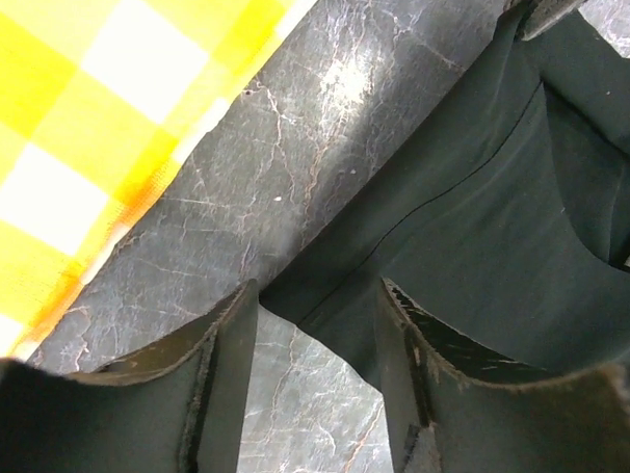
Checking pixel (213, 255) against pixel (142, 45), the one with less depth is pixel (142, 45).
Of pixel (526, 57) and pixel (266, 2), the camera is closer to pixel (266, 2).
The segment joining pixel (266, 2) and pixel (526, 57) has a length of 9 cm.
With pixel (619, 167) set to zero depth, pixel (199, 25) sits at -5 cm.
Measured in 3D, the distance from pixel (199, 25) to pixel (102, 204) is 6 cm.
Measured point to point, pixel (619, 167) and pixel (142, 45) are 19 cm apart.
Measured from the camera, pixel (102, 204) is 12 cm away.
